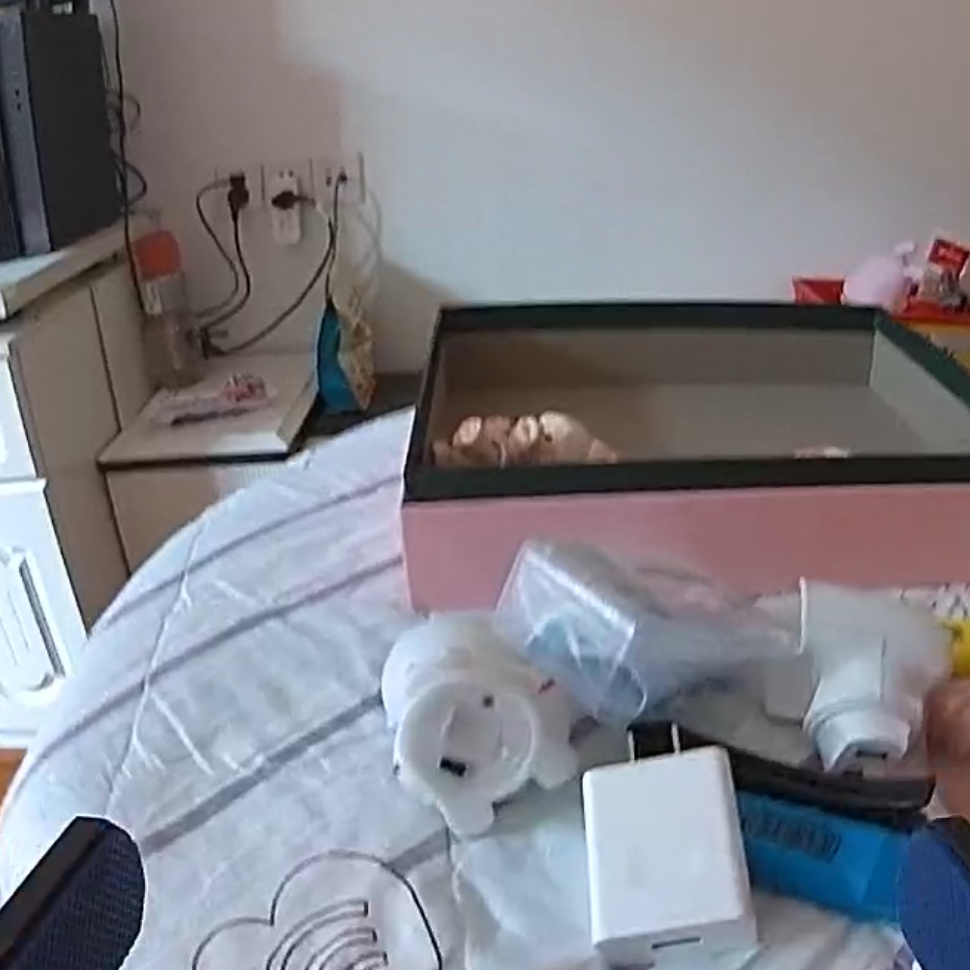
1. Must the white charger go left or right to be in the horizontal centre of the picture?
Left
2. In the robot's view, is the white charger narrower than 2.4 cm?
No
